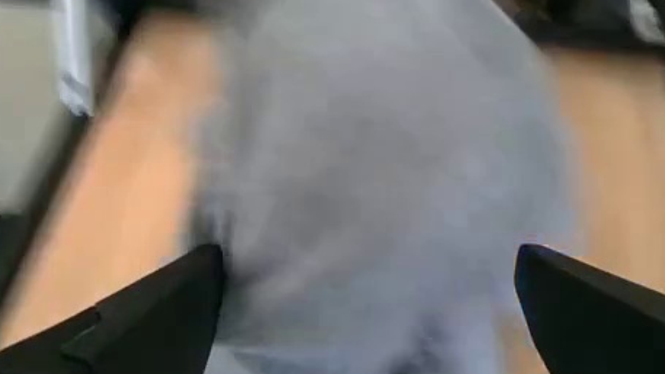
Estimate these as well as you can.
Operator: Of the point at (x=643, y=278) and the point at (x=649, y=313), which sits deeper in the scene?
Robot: point at (x=643, y=278)
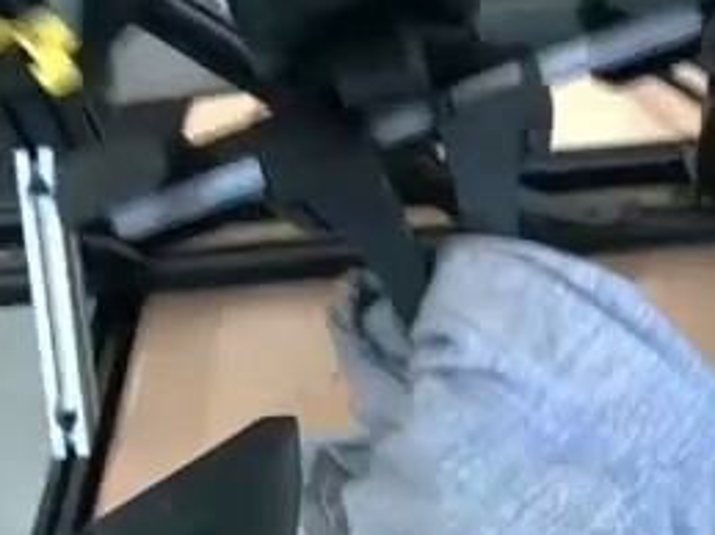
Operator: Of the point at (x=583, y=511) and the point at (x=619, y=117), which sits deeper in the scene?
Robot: point at (x=619, y=117)
